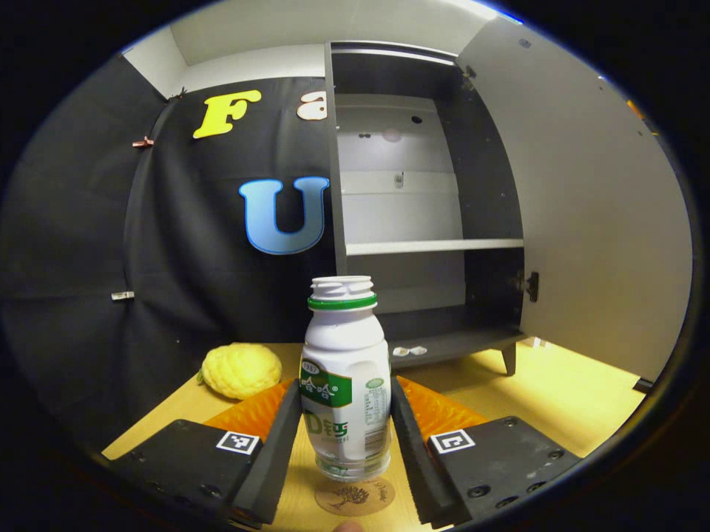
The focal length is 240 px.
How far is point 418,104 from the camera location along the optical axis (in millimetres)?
628

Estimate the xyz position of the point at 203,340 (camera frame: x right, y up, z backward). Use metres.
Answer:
(-0.575, -0.322, -0.724)

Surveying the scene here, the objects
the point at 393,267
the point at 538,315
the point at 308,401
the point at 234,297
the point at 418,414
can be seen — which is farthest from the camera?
the point at 234,297

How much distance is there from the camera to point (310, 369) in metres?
0.107

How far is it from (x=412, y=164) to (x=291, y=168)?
42.5 centimetres

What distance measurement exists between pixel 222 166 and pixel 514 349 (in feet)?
3.570

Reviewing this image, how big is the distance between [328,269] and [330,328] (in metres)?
0.686

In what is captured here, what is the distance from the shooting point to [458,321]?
50.5 centimetres

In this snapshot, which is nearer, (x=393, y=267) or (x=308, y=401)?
(x=308, y=401)

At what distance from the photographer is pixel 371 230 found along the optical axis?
0.634 metres

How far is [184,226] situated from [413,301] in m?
0.830

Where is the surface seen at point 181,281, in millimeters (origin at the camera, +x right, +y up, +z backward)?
(-637, -65, -700)

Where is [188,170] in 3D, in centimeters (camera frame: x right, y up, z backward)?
(-64.1, 43.0, -68.3)

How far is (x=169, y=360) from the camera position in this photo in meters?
0.668

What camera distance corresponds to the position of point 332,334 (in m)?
0.109

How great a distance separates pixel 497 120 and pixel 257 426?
63.6cm

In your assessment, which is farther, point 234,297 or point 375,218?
point 234,297

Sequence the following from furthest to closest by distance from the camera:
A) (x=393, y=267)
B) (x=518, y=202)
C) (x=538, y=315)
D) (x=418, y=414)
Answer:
(x=393, y=267), (x=518, y=202), (x=538, y=315), (x=418, y=414)

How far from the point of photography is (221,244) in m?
0.725

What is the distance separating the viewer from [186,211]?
0.689 m

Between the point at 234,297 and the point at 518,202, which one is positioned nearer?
the point at 518,202

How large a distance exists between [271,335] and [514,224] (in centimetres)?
81.4

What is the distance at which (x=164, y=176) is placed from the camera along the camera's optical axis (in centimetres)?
64.8
